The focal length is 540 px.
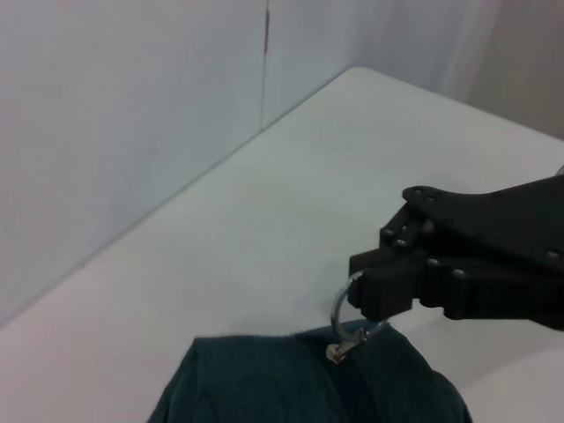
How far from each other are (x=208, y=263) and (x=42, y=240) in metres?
0.137

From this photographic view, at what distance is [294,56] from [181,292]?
0.306m

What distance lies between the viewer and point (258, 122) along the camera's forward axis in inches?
24.28

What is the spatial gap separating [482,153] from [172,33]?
391 millimetres

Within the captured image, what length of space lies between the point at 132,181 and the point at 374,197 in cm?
24.5

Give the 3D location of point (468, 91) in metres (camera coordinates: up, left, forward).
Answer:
(0.324, -0.507, 1.429)

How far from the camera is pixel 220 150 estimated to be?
0.578 meters

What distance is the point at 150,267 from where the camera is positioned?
47.4 centimetres

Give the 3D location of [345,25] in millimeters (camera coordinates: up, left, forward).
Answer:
(235, -86, 674)

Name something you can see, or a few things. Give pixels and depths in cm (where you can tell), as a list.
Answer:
- wall (133, 115): 43.9 cm
- blue bag (308, 391)

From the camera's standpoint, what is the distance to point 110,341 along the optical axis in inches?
16.41

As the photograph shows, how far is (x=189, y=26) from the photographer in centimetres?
44.2

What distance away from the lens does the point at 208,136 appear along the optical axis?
0.545 metres

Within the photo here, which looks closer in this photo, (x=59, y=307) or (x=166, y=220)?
(x=59, y=307)

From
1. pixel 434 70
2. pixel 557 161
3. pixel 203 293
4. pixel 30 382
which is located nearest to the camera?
pixel 30 382

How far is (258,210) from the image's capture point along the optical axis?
53.7 centimetres

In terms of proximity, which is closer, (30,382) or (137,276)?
(30,382)

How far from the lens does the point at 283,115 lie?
65.7 centimetres
